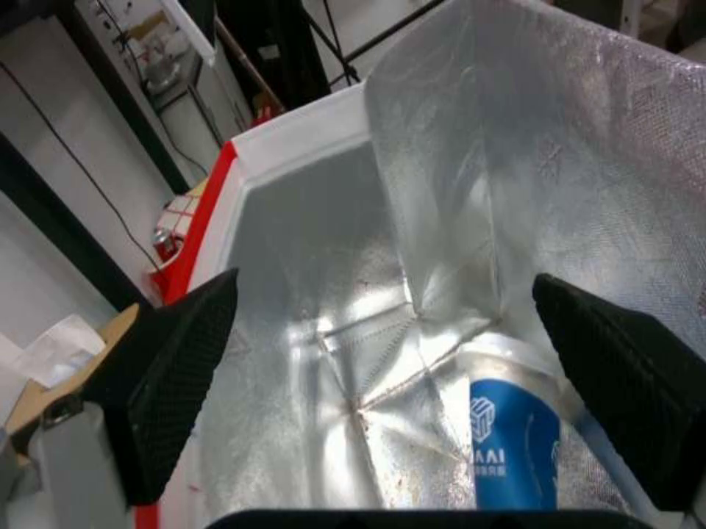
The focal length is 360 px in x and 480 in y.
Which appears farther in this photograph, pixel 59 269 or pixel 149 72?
pixel 149 72

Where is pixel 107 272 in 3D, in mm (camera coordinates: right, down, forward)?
(-513, 10, 744)

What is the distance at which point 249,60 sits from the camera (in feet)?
7.223

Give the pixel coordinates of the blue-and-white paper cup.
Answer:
(512,447)

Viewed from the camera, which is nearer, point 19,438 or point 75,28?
point 19,438

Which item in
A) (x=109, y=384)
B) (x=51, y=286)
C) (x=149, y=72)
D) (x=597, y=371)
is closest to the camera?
(x=109, y=384)

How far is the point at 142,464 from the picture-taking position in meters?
0.070

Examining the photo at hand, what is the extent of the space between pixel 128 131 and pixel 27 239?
0.461 m

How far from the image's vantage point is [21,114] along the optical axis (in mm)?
739

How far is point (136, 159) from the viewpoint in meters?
1.072

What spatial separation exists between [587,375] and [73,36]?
1.249 meters

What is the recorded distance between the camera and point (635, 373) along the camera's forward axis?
0.261 feet

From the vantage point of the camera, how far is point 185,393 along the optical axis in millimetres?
87

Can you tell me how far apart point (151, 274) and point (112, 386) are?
1030 mm

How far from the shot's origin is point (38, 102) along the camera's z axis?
77.2 cm

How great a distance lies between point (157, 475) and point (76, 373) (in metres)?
0.678

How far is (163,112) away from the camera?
1.419m

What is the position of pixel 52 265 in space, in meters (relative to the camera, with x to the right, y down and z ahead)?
(-0.615, 0.000, 0.727)
